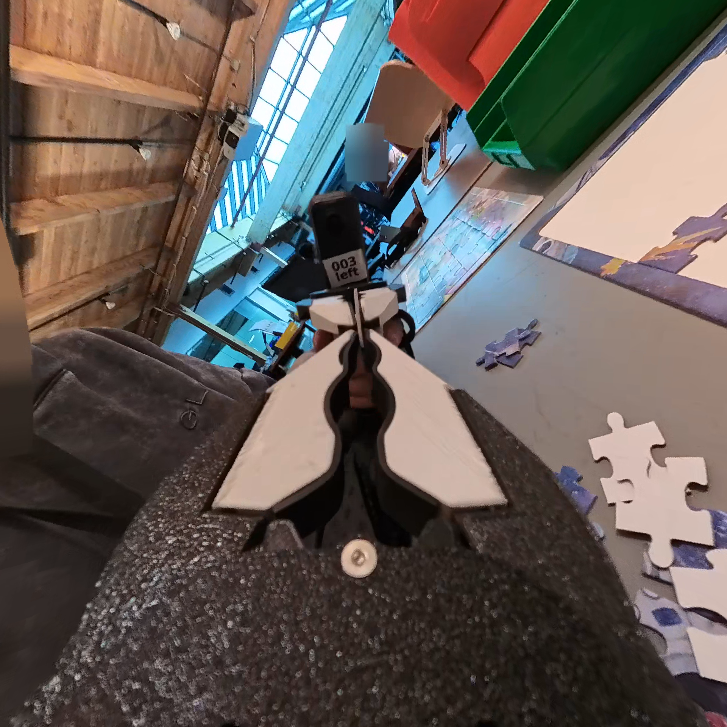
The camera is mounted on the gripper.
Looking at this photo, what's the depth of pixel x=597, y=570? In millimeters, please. 53
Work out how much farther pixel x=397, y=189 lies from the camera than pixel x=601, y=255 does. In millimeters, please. 2444
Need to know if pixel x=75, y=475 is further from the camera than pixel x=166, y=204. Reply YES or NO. NO.
